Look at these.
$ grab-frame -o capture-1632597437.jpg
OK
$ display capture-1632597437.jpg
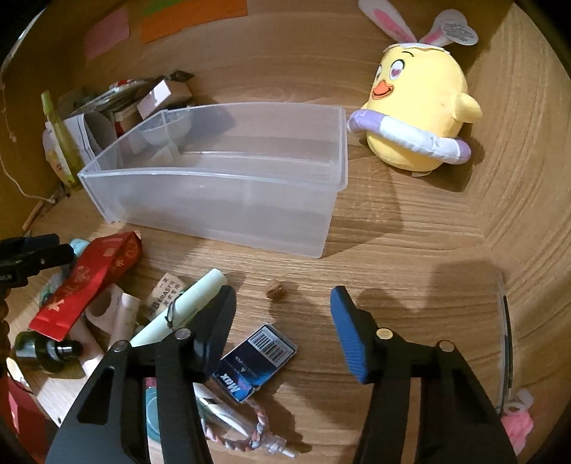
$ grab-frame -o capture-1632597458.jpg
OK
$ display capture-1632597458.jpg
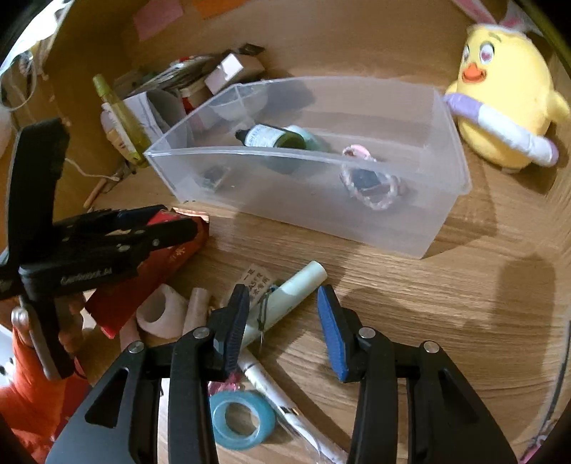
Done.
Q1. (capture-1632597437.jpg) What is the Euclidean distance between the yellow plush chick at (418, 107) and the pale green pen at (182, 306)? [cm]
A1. They're about 27.0 centimeters apart.

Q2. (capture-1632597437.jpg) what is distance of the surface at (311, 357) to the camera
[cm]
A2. Estimated at 12.1 centimeters.

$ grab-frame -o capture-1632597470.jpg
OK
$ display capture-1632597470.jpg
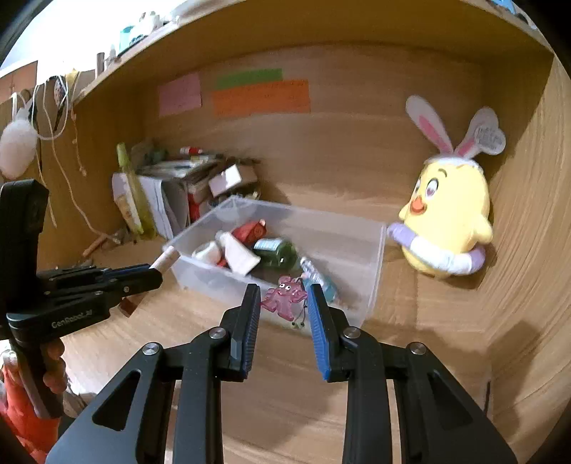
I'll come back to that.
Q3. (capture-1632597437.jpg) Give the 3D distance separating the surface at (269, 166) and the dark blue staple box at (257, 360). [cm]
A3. About 21.5 centimeters.

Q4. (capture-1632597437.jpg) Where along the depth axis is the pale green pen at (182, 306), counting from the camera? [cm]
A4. I'd say 12.5 centimeters.

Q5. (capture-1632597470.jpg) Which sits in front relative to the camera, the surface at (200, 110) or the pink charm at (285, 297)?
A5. The pink charm at (285, 297) is closer.

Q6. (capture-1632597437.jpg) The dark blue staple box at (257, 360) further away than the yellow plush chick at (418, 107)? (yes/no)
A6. no

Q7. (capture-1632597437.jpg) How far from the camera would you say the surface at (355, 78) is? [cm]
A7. I'd say 26.9 centimeters.

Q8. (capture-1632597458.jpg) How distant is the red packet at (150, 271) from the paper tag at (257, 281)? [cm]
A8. Best guess: 8.2 centimeters.

